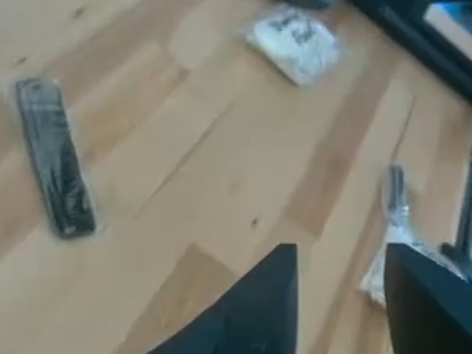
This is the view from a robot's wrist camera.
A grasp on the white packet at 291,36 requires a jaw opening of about 85 millimeters.
